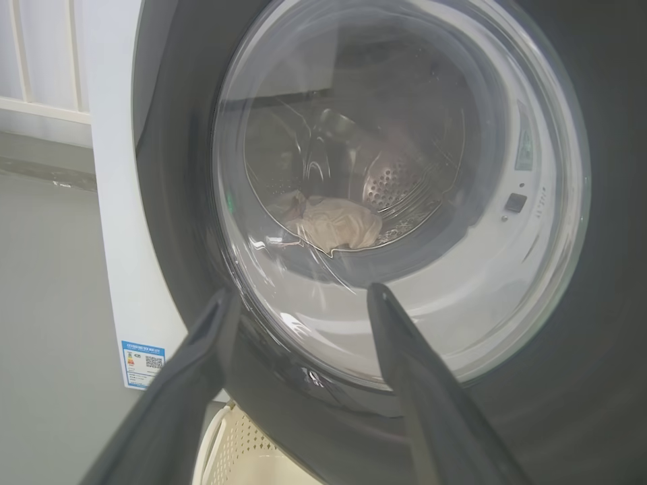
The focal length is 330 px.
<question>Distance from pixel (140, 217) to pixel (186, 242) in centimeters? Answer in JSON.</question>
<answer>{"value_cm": 7.2}</answer>
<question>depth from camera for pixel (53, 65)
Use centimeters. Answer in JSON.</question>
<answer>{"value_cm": 103.1}</answer>
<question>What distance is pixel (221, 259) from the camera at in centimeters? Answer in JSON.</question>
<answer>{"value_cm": 36.8}</answer>
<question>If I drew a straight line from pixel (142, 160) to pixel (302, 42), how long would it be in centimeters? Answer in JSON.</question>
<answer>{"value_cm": 19.7}</answer>
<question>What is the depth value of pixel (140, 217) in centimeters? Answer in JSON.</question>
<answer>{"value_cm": 38.0}</answer>
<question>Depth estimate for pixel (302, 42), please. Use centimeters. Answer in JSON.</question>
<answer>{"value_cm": 32.6}</answer>
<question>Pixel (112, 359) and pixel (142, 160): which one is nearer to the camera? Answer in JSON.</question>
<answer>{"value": "pixel (142, 160)"}</answer>
